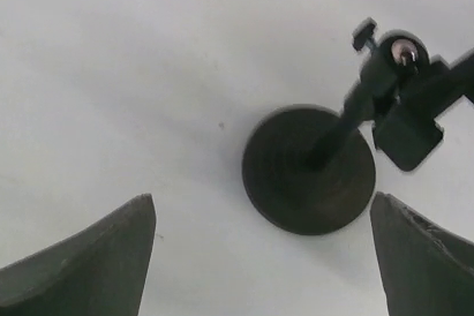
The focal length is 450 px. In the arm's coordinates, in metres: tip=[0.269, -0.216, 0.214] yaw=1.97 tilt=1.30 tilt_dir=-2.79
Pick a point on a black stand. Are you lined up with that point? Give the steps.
Black stand: pixel (307, 160)
Where the gripper would land if lowered vertically: (223, 286)
Error right in the image ≈ 0.061 m
Error up in the image ≈ 0.096 m
Image right, in the arm's axes = (cos(yaw), sin(yaw)) = (cos(1.97), sin(1.97)) = (-0.389, 0.921)
Image up, in the arm's axes = (-sin(yaw), cos(yaw)) = (-0.921, -0.389)
Move = error right × image right + error up × image up = 0.061 × (-0.389, 0.921) + 0.096 × (-0.921, -0.389) = (-0.112, 0.019) m
Target = tip + move = (0.269, -0.216) + (-0.112, 0.019) = (0.157, -0.197) m
Length of the move = √((-0.112)² + 0.019²) = 0.114 m
Lined up (within 0.02 m)? 0.114 ≥ 0.02, so no
